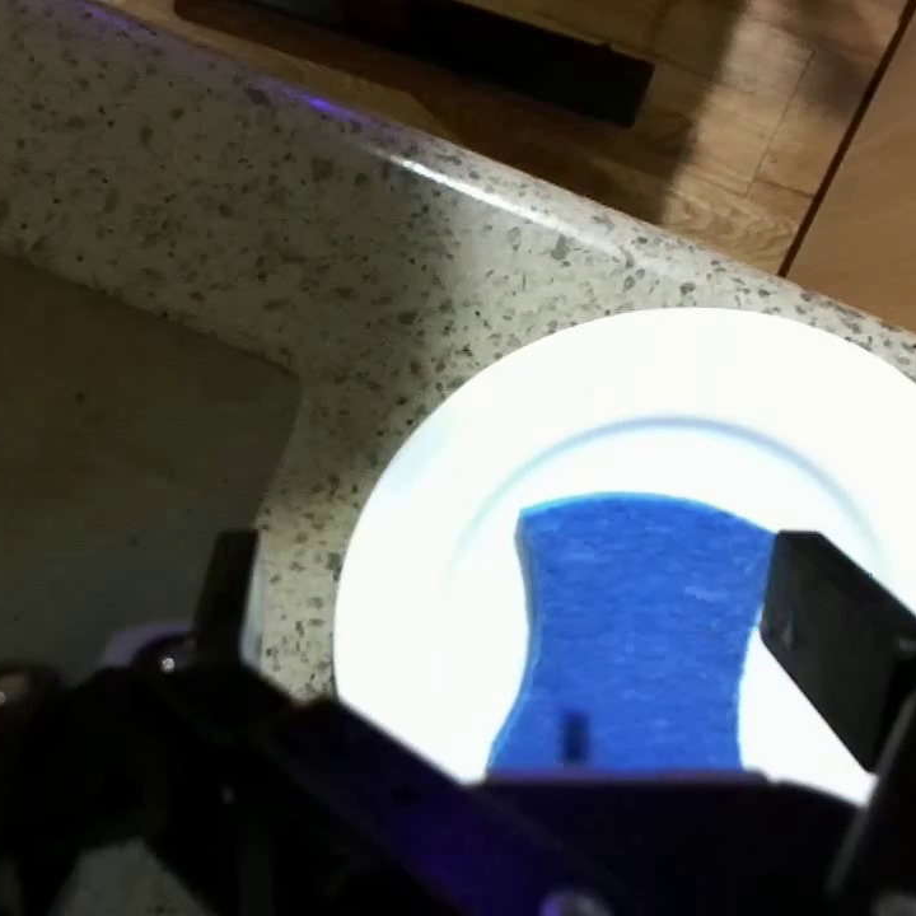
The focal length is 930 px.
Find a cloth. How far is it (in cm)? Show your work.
Pixel: (640, 624)
Endpoints: (528, 628), (745, 654)
Apparent size = sqrt((745 - 528)^2 + (654 - 628)^2) = 219 px
Actual size: about 6.9 cm
Depth = focal length * actual size / apparent size = 930 * 6.9 / 219 = 29.3 cm
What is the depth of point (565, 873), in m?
0.072
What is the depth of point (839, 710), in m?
0.138
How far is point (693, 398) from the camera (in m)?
0.297
